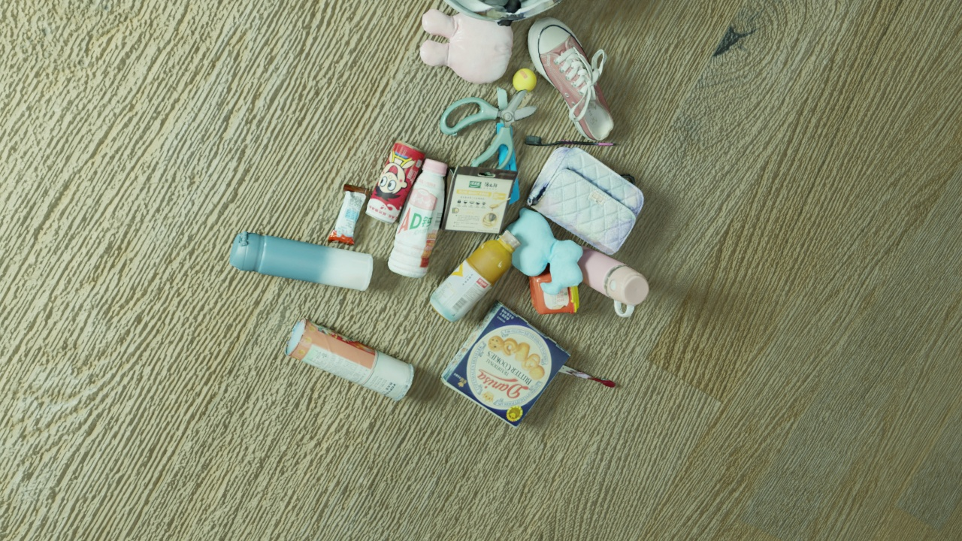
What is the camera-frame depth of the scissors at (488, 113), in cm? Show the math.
Edges: (442, 113), (534, 113)
True span parallel to the image plane ≈ 15.7 cm
Apparent span = 534 - 442 = 92 px
Focal length ≈ 690 px
Depth = focal length × true span / apparent span = 690 × 15.7 / 92 = 117.8 cm
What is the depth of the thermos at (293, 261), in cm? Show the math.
Edges: (230, 249), (372, 274)
True span parallel to the image plane ≈ 23.2 cm
Apparent span = √((372 - 230)² + (274 - 249)²) = 144 px
Depth = focal length × true span / apparent span = 690 × 23.2 / 144 = 111.2 cm
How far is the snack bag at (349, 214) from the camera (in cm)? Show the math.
Edges: (355, 185), (340, 242)
True span parallel to the image plane ≈ 9.7 cm
Apparent span = √((355 - 340)² + (242 - 185)²) = 59 px
Depth = focal length × true span / apparent span = 690 × 9.7 / 59 = 113.4 cm
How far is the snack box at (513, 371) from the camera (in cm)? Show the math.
Edges: (532, 325), (474, 402)
True span parallel to the image plane ≈ 18.2 cm
Apparent span = √((532 - 474)² + (402 - 325)²) = 96 px
Depth = focal length × true span / apparent span = 690 × 18.2 / 96 = 130.8 cm
